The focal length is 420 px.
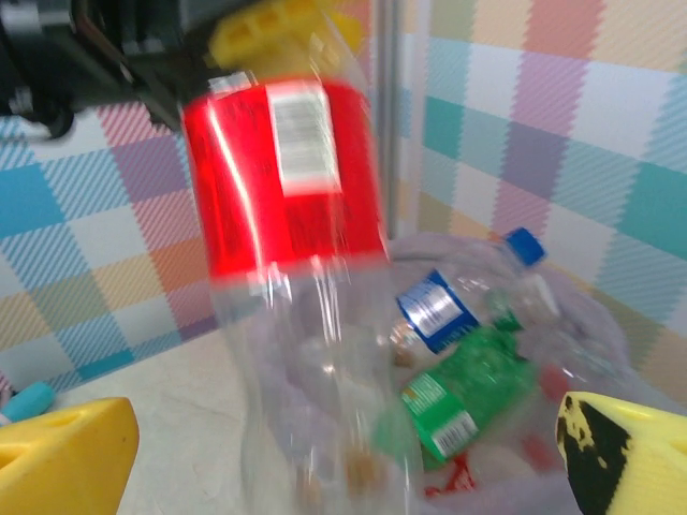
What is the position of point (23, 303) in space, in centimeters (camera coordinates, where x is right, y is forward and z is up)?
(-46.2, 61.2, -6.5)

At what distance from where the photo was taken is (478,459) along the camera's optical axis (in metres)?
0.304

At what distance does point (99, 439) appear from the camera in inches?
3.16

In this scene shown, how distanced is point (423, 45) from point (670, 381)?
574 millimetres

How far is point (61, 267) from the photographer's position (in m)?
0.616

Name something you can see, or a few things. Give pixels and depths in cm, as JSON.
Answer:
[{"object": "green bottle", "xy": [464, 402], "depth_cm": 29.5}, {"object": "blue-labelled bottle", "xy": [435, 309], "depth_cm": 32.1}]

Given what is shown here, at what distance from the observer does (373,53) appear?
2.336ft

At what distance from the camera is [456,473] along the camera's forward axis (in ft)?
0.986

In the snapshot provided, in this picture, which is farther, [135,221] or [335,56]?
[135,221]

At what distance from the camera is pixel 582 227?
534 millimetres

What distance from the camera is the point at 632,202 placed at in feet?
1.542

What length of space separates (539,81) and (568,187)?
13.7cm

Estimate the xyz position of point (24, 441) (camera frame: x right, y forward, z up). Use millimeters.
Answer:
(-53, 71, -31)

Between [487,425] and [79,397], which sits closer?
[487,425]

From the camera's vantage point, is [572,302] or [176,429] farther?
[176,429]

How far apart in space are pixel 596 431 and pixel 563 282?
0.344m

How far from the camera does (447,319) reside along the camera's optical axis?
318 millimetres

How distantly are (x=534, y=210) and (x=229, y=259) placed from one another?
54.7 centimetres
